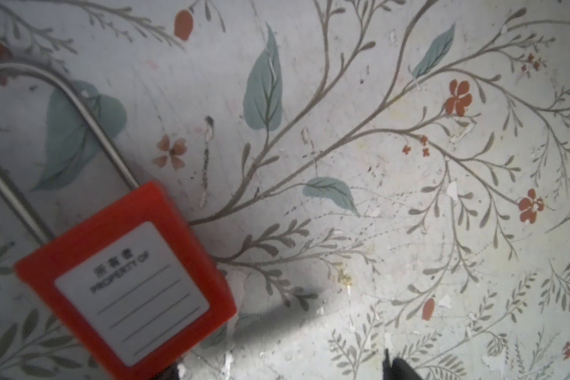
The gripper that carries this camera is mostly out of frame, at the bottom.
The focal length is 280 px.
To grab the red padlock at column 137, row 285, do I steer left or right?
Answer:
left
